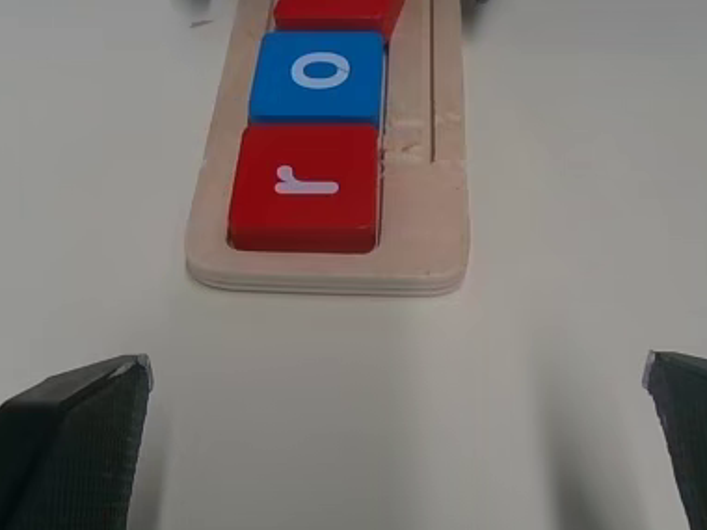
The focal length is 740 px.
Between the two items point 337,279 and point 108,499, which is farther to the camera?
point 337,279

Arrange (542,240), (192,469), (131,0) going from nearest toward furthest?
(192,469), (542,240), (131,0)

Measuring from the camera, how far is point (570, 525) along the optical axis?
0.411ft

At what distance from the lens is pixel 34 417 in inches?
2.96

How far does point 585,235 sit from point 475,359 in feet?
0.134

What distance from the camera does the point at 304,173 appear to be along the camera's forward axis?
16.1 cm

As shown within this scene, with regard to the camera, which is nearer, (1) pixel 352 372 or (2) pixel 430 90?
(1) pixel 352 372

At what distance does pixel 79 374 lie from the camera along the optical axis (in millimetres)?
92

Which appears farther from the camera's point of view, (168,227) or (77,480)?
(168,227)

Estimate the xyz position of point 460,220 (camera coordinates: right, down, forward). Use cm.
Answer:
(2.3, -0.9, 15.9)

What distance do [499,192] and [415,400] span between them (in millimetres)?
57

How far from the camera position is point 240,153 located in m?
0.165

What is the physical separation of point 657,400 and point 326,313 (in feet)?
0.228

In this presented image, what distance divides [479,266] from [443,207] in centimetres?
1.5

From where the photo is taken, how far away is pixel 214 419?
0.456 feet

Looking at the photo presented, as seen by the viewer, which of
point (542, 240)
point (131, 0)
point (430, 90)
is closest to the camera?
point (542, 240)

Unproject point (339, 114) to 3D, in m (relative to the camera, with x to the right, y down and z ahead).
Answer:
(-0.003, -0.034, 0.171)

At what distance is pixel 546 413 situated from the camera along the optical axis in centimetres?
13.8

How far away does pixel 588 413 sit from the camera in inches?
5.42

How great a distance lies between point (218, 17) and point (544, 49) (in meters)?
0.090

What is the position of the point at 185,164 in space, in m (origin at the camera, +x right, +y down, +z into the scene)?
(-0.041, -0.024, 0.178)

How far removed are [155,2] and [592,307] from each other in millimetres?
152

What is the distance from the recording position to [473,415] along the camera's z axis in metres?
0.138
